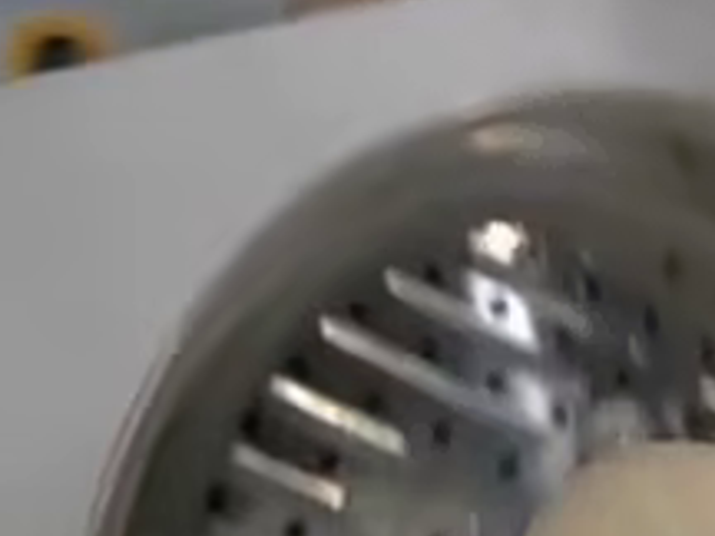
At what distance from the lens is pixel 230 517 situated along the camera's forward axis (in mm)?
330

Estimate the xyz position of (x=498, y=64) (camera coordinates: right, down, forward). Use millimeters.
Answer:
(70, -100, 553)

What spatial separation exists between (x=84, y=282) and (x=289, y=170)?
9.9 centimetres

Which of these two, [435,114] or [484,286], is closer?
[484,286]

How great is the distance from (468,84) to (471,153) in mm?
225

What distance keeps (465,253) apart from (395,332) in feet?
0.115

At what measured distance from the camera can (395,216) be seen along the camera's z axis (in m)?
0.348

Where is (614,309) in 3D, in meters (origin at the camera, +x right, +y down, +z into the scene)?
(0.088, 0.014, 0.373)

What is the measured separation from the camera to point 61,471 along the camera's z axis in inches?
18.58

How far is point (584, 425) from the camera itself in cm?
36.1

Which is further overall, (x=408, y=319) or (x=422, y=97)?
(x=422, y=97)

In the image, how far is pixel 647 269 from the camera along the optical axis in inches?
14.87

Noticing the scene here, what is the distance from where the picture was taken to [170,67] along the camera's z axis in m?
0.515

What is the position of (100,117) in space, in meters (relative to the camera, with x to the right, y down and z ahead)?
(-0.102, -0.061, 0.504)

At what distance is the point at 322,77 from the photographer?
1.740 feet

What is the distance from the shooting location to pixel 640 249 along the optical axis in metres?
0.378

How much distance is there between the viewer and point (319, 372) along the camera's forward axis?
13.56 inches

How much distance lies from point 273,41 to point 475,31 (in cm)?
9.7

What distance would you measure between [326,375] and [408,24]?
9.91 inches

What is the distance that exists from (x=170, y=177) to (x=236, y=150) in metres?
0.030
